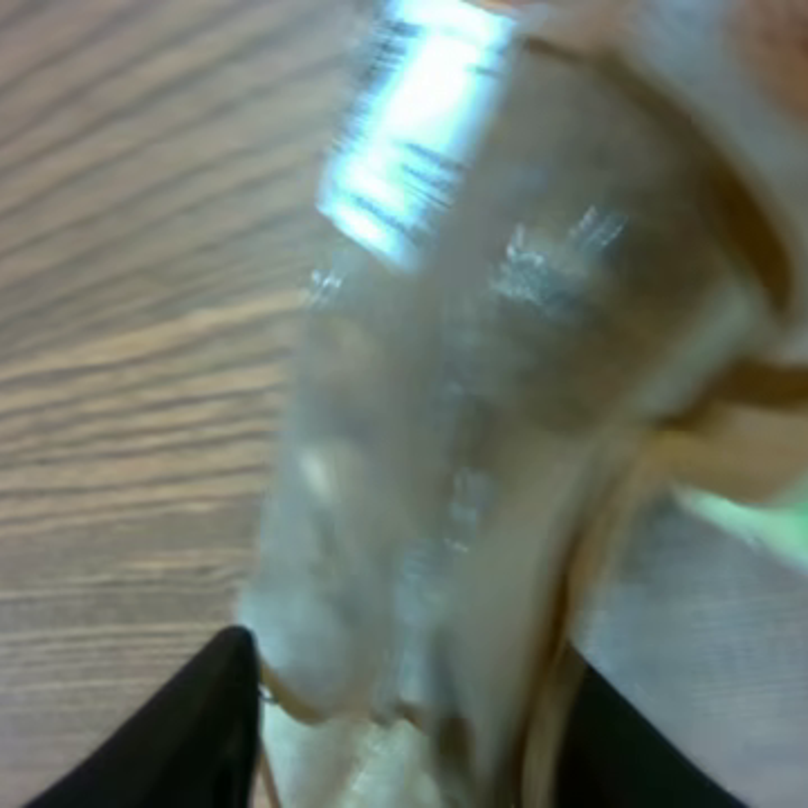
am I lined up on the white barcode label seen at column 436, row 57 to within 0.04 m
[1] No
[2] Yes
Answer:
[1] No
Give the along-axis distance from the fingertip plane to the white barcode label.
[1] 0.09 m
[2] 0.06 m
[3] 0.25 m
[4] 0.15 m
Answer:
[1] 0.09 m
